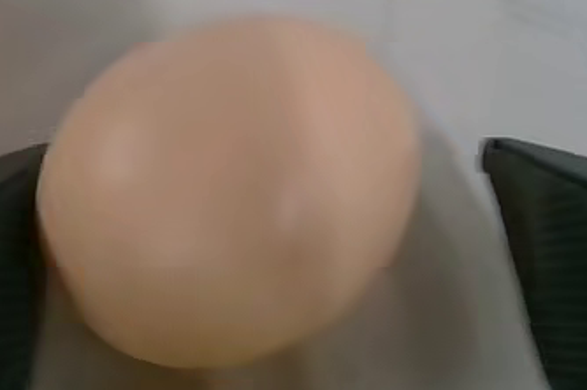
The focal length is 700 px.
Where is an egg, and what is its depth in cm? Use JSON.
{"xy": [227, 187], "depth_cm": 7.3}
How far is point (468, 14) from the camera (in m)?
0.130
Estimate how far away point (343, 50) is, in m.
0.087
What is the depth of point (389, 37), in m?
0.125
